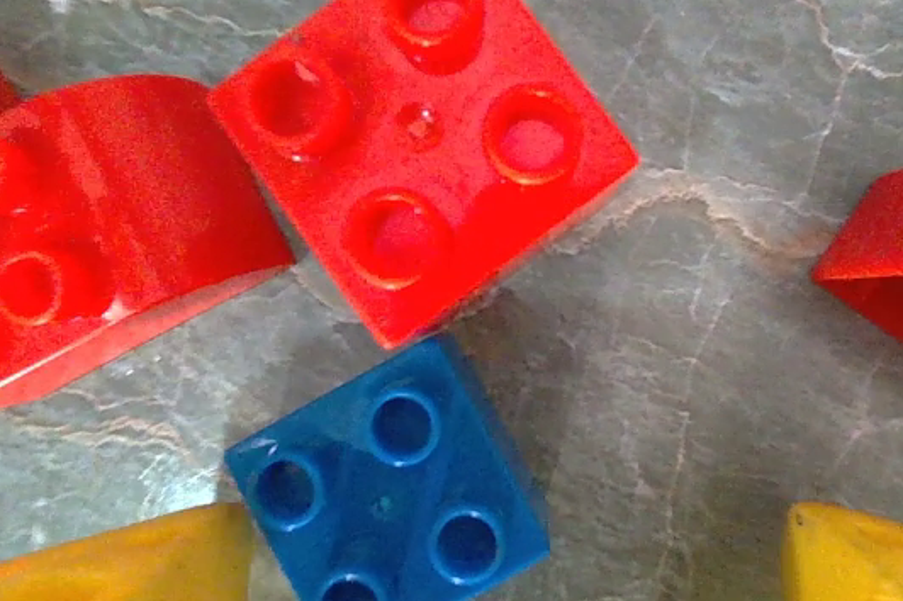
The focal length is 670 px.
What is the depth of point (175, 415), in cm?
10.3
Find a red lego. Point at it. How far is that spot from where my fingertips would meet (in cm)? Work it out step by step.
Where the fingertips would meet: pixel (518, 536), depth ≈ 9.3 cm
Red lego: pixel (420, 126), depth ≈ 6.3 cm
Forward = object depth - fingertip depth = 6.3 - 9.3 = -3.0 cm
Right of the fingertips ≈ -1.0 cm
Down from the fingertips ≈ -5.0 cm
Distance = √(forward² + right² + down²) = √((-3.0)² + (-1.0)² + (-5.0)²) = 5.9 cm
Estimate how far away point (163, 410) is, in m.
0.103
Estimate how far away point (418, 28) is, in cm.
6.4
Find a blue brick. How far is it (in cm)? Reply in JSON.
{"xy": [391, 494], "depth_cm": 8.5}
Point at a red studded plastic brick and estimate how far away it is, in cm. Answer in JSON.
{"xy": [119, 216], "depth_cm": 8.5}
